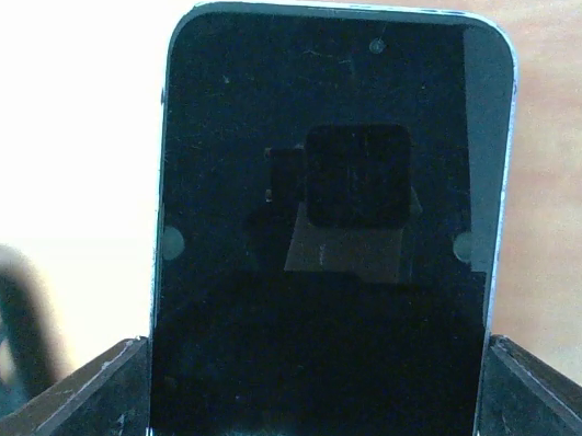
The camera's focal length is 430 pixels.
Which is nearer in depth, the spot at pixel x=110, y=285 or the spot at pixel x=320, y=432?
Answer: the spot at pixel x=320, y=432
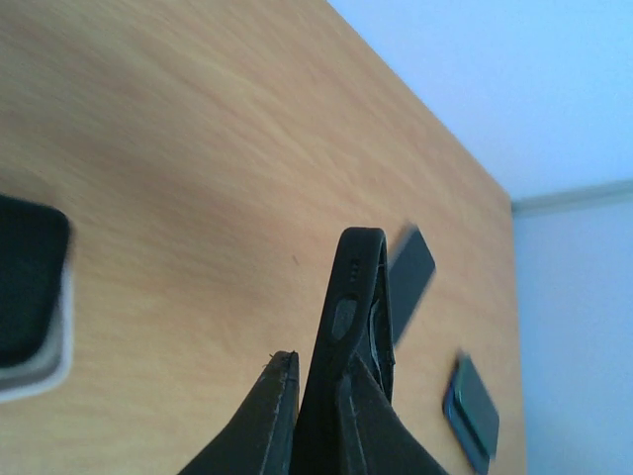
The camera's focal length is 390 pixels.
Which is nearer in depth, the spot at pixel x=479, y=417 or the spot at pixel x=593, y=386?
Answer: the spot at pixel x=479, y=417
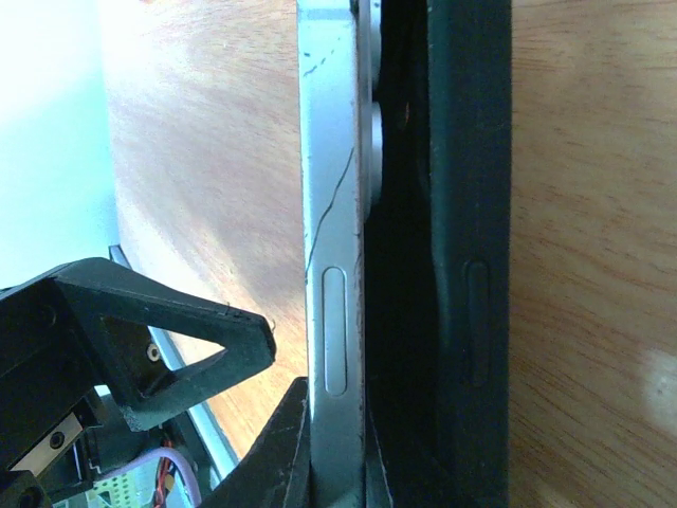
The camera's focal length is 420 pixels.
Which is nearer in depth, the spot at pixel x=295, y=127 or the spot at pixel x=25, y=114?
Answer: the spot at pixel x=295, y=127
